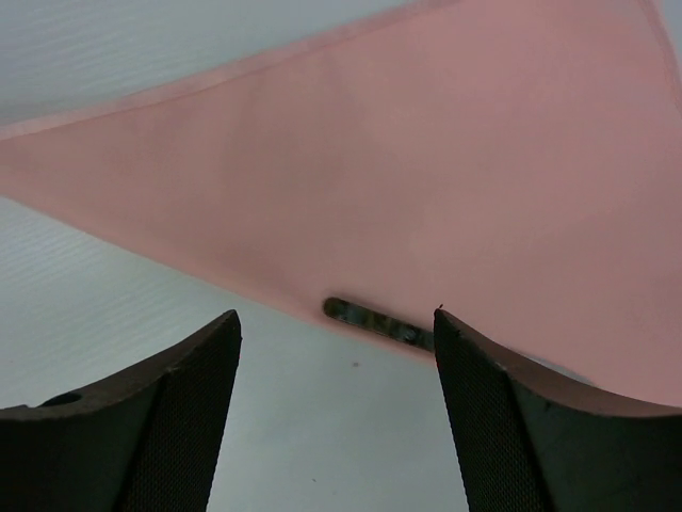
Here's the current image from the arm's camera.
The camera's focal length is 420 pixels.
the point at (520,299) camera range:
28.3 cm.
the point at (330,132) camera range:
25.5 cm.
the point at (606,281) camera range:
29.6 cm.
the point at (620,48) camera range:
29.4 cm.
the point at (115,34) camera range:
23.2 cm.
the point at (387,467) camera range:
26.9 cm.
